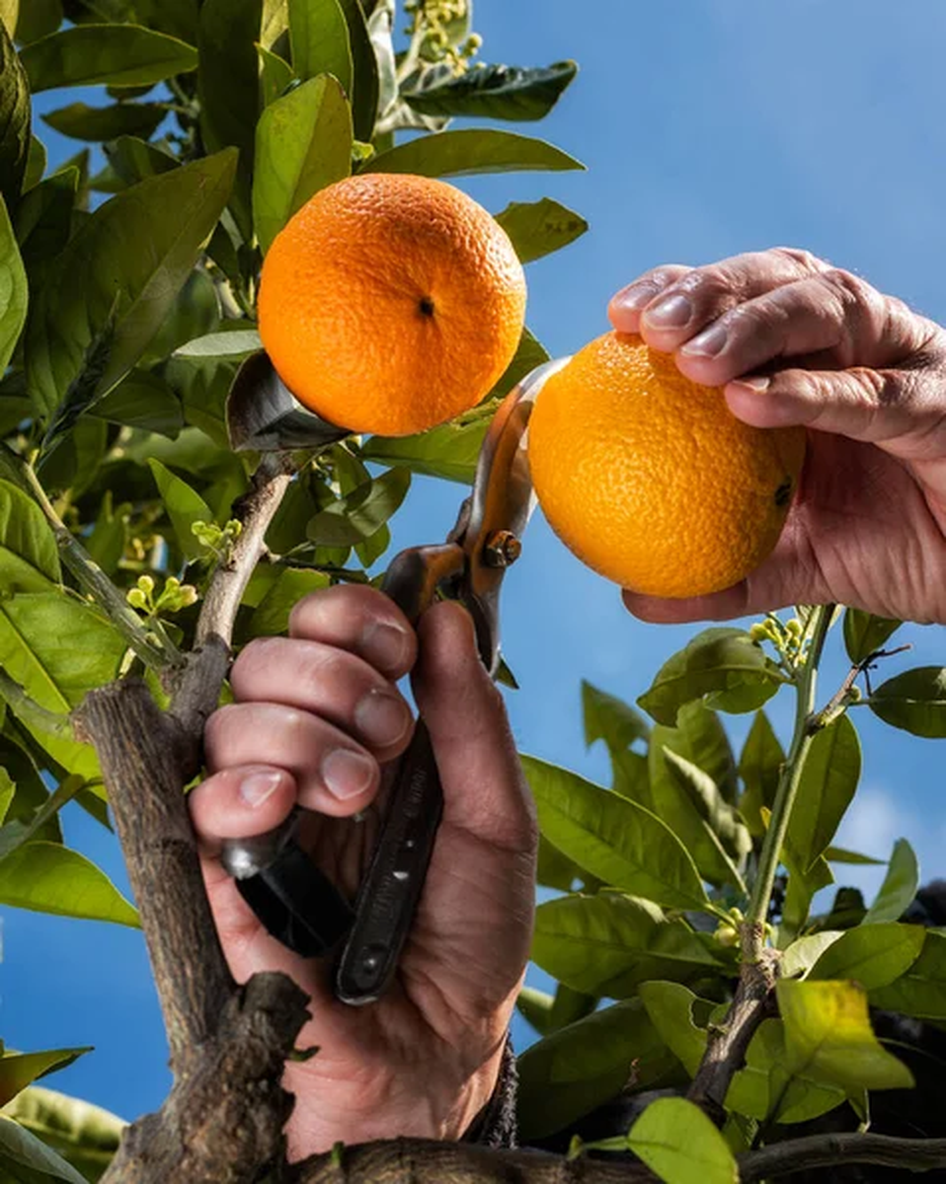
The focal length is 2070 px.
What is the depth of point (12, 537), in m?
0.665
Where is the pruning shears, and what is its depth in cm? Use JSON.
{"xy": [417, 774], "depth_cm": 62.5}
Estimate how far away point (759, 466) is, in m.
0.577
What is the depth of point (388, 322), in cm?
57.5
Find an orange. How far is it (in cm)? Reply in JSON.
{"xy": [656, 472], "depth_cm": 56.4}
